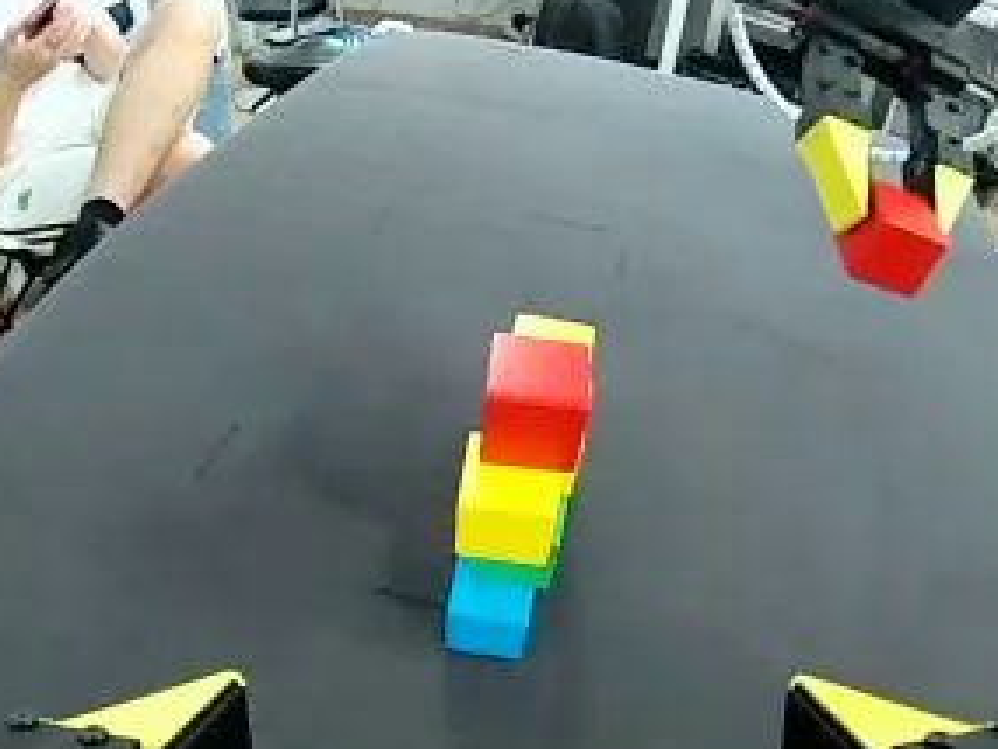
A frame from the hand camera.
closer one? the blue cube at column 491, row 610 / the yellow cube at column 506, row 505 yellow cube
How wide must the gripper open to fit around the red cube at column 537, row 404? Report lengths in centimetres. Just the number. 3.0
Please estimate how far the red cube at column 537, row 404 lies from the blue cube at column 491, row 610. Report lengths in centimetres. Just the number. 8.9
